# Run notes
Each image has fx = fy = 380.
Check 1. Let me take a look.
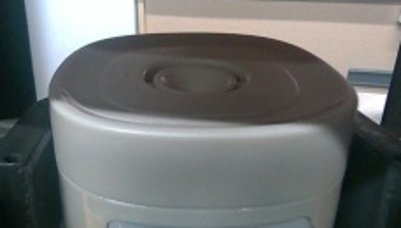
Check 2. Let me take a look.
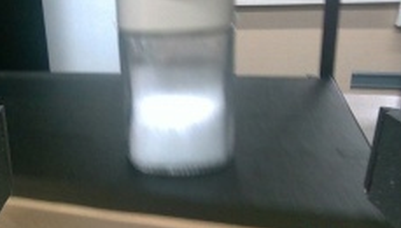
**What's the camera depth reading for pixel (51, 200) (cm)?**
19.4

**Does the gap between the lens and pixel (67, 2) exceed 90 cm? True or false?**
True.

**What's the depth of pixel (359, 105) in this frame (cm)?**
155.6

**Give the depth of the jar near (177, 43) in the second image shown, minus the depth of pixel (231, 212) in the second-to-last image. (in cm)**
10.7

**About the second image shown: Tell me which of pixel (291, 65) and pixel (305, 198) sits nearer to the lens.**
pixel (305, 198)

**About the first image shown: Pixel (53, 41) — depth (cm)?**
158.0

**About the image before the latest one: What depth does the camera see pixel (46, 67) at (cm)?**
163.6

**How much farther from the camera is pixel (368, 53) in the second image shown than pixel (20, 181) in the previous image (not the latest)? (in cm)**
148.9

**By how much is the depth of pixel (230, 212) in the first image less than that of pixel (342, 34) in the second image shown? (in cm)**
148.0

